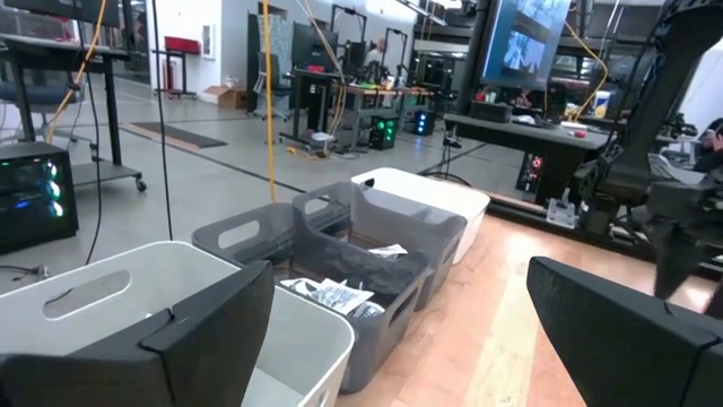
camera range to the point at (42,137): 2.33 meters
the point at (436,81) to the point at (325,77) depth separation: 1.05 meters
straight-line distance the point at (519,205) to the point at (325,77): 2.92 meters
